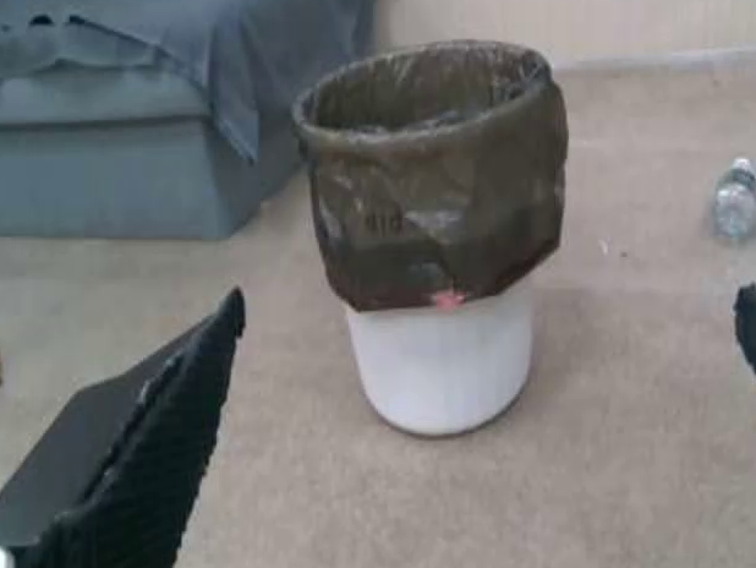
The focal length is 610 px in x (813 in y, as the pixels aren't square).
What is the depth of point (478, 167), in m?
0.442
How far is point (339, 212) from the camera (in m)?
0.485
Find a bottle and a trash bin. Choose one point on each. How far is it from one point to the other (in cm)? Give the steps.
Bottle: pixel (737, 196), depth: about 82.4 cm
Trash bin: pixel (434, 143), depth: about 43.2 cm
Gap in the image plane: about 41.2 cm
Depth gap = 82.4 - 43.2 = 39.2 cm
Total distance = sqrt(gap in the image plane^2 + depth gap^2) = sqrt(41.2^2 + 39.2^2) = 56.9 cm
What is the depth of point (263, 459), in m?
0.620
